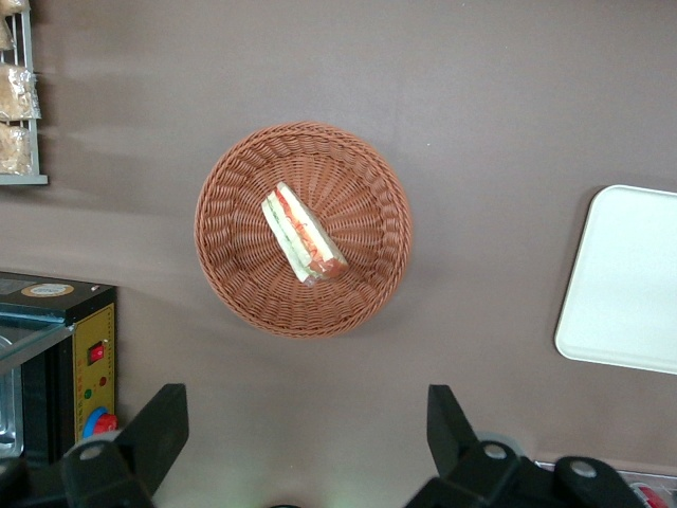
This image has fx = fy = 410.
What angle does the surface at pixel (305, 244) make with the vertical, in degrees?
roughly 49°
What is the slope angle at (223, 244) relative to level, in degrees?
roughly 55°
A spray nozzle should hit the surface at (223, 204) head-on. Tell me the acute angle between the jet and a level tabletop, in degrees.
roughly 34°
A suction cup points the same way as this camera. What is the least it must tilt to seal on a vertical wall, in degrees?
roughly 78°
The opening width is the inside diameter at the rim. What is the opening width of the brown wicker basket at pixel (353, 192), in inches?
roughly 10.8 in
